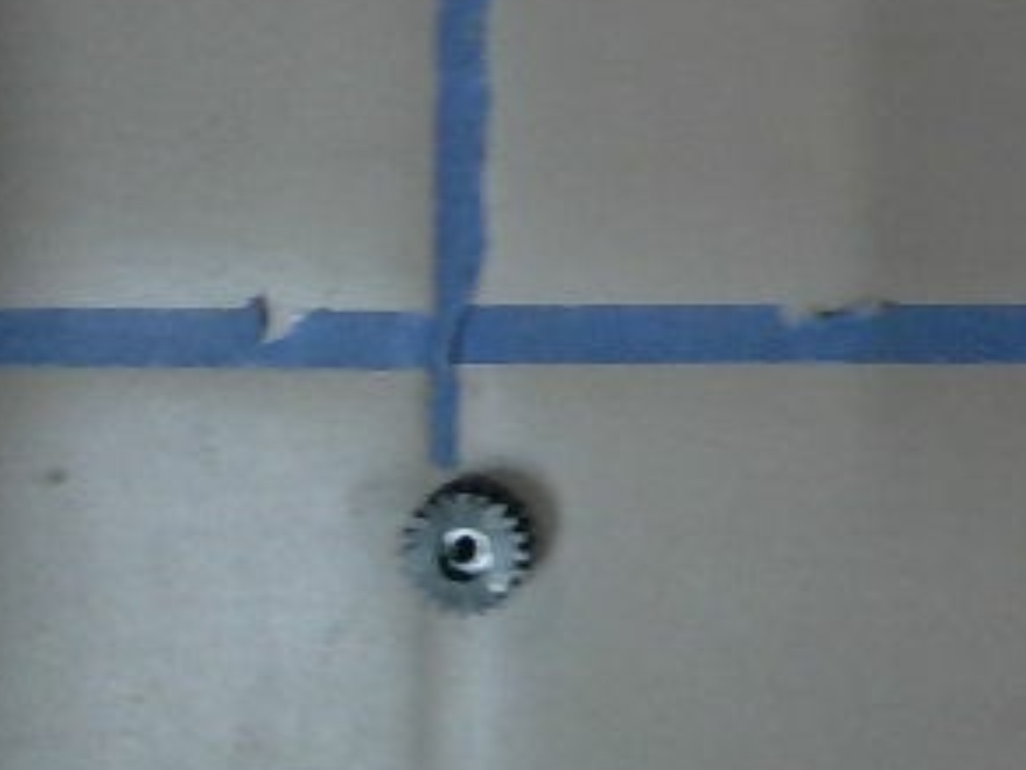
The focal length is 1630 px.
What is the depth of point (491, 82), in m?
0.276
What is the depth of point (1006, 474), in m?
0.275
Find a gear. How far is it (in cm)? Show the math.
Position in the image: (467, 544)
Endpoints: (424, 592), (516, 500)
Size in the image = √((516 − 424)² + (592 − 500)²) = 130 px
Physical size ≈ 2.3 cm
Depth = focal length × physical size / size in the image = 1630 × 2.3 / 130 = 28.8 cm
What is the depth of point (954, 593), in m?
0.276
